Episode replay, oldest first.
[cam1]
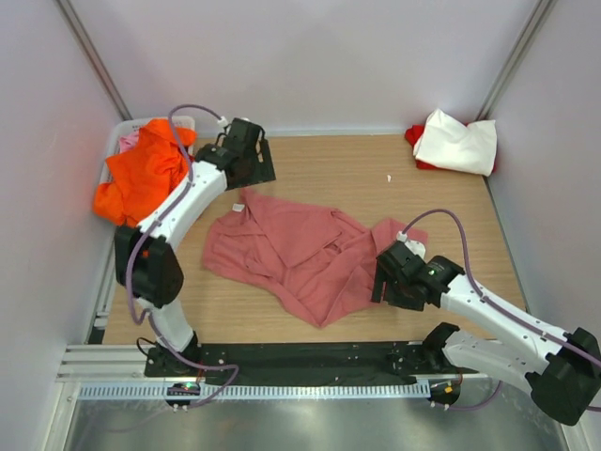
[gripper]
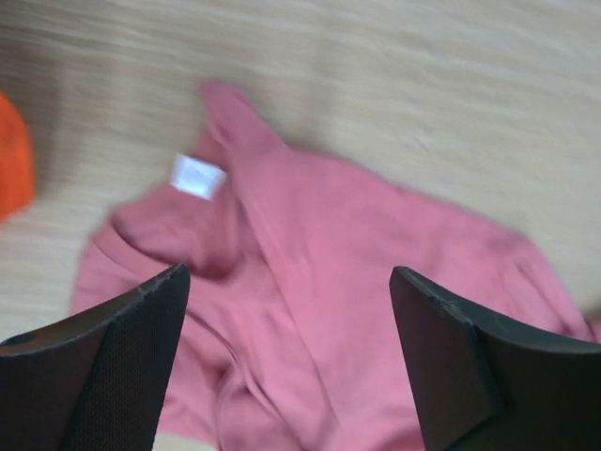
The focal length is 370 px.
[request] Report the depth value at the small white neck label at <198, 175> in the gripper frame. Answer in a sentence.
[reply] The estimated depth of the small white neck label at <198, 175> in the gripper frame from the camera is 29.1 cm.
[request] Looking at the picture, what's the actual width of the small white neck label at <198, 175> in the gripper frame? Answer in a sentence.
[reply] Edge to edge, the small white neck label at <198, 175> in the gripper frame spans 3.9 cm.
